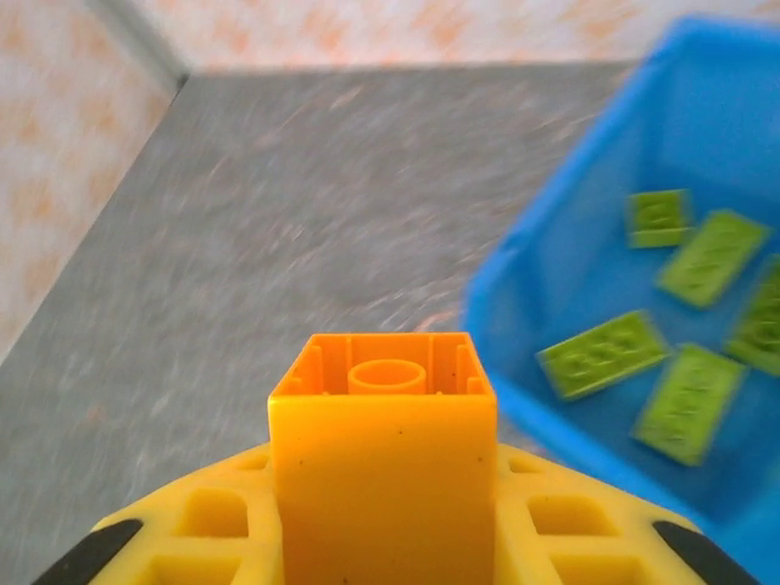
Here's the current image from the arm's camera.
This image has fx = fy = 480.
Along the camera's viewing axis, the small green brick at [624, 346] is 11.2 inches out.
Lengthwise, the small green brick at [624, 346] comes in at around 2.6 inches.
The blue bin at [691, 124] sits 12.0 inches from the camera.
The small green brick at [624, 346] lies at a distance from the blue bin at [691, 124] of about 6.0 inches.
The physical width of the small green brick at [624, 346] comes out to 1.3 inches.
